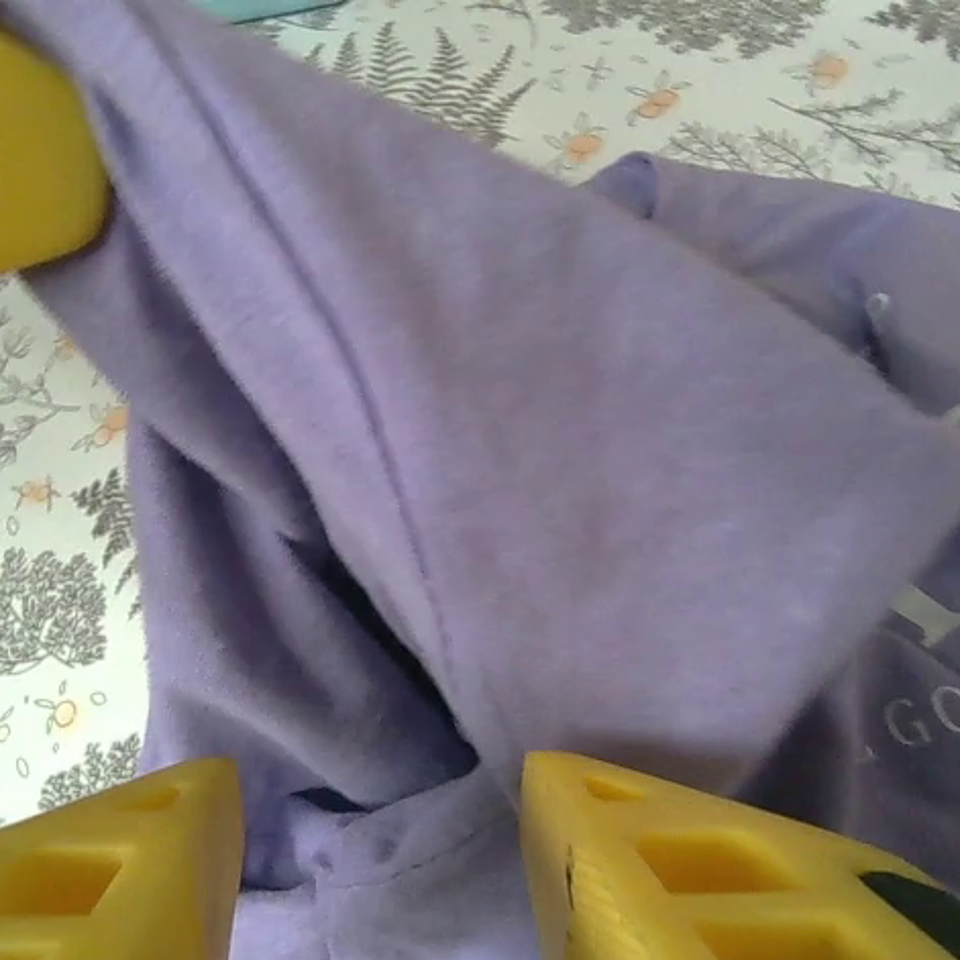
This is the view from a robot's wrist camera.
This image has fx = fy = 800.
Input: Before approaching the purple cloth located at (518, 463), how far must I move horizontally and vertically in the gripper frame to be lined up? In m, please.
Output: It's 0.017 m right and 0.033 m up.
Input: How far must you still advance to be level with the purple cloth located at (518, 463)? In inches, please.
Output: Close to 0.8 in.
